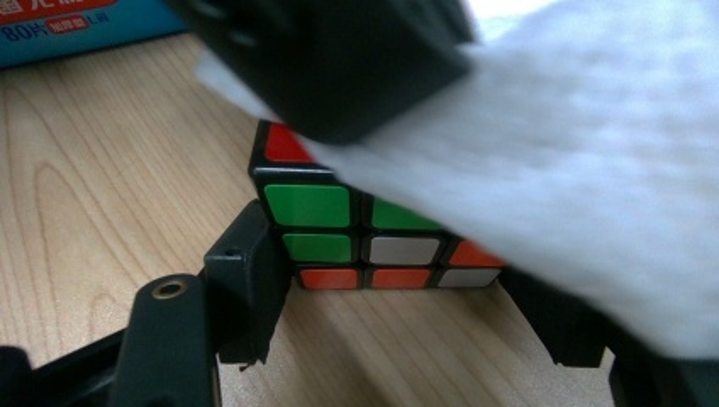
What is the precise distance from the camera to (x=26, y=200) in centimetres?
12.1

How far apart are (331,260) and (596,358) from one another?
53 mm

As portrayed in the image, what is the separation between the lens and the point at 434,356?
97 millimetres

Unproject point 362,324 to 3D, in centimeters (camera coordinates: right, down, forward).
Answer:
(0.1, 3.3, 10.1)

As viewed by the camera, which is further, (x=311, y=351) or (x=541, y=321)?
(x=311, y=351)

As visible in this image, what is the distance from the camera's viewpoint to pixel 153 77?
15.2 cm

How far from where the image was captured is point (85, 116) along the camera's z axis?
141 millimetres

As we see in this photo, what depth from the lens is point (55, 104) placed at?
5.66 inches

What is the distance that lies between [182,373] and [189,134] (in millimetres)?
112

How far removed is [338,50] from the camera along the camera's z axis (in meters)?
0.039

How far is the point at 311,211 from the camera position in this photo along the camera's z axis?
0.208ft

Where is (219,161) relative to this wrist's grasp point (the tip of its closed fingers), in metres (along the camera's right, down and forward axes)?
(-0.058, -0.021, 0.017)

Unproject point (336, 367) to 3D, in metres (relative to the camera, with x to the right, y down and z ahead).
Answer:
(-0.006, 0.043, 0.096)

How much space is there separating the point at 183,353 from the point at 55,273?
0.091 metres

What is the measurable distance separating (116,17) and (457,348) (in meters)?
0.176

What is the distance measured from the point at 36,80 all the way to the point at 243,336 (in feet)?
0.525

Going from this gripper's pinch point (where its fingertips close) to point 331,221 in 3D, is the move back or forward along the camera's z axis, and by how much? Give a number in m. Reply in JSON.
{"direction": "back", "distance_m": 0.046}

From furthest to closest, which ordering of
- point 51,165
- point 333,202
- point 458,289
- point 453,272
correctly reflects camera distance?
1. point 51,165
2. point 458,289
3. point 453,272
4. point 333,202

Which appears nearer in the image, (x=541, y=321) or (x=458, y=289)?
(x=541, y=321)

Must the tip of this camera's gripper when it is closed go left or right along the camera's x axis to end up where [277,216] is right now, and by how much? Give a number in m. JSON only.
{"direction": "left", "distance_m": 0.023}

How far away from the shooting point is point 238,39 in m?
0.038

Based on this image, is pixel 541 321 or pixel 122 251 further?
pixel 122 251

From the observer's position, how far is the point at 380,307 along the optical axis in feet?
0.340

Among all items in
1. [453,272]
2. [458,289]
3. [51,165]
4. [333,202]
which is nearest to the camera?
[333,202]

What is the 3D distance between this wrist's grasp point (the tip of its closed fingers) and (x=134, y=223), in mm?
80

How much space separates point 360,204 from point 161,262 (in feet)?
0.259

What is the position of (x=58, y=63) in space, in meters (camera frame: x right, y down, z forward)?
(-0.128, -0.060, 0.156)
